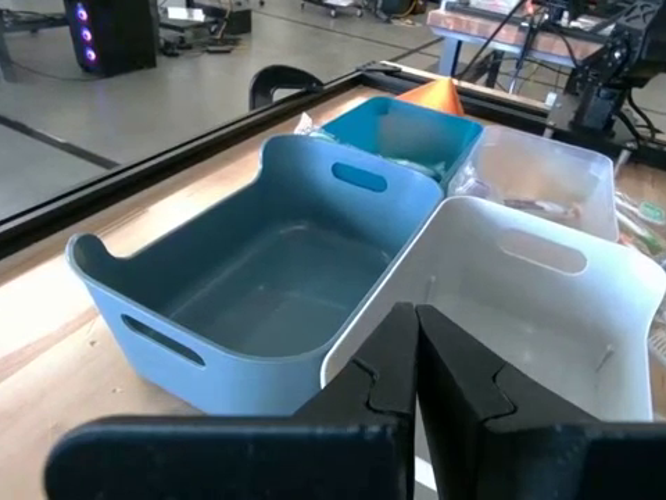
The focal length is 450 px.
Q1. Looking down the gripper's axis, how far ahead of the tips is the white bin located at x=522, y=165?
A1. about 394 mm

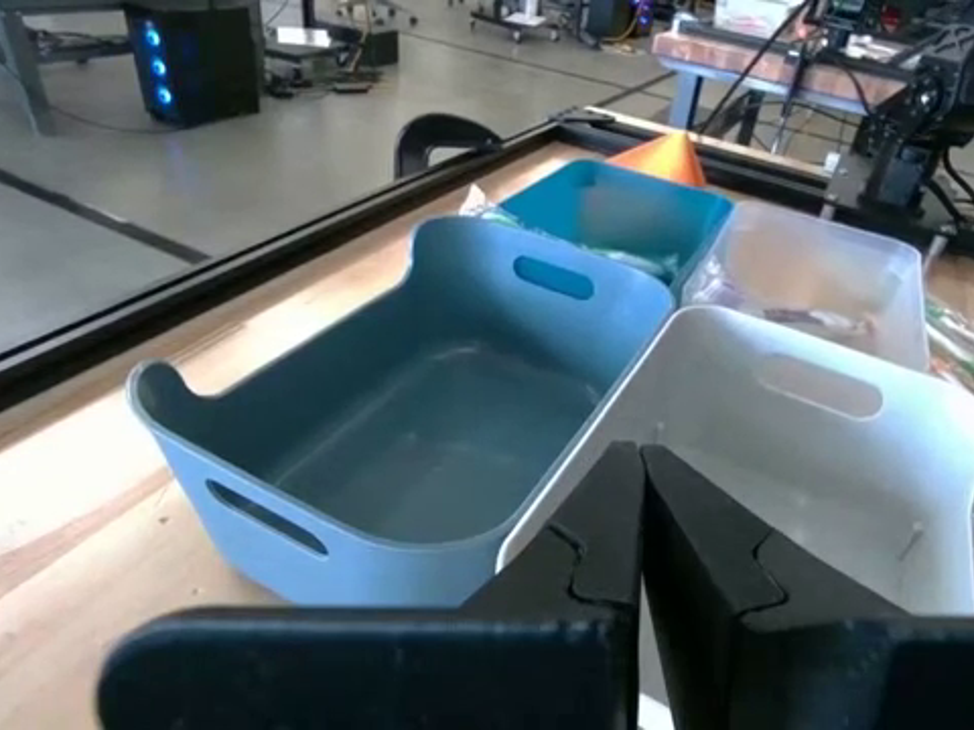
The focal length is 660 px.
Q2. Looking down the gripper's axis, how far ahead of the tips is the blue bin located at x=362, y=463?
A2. about 173 mm

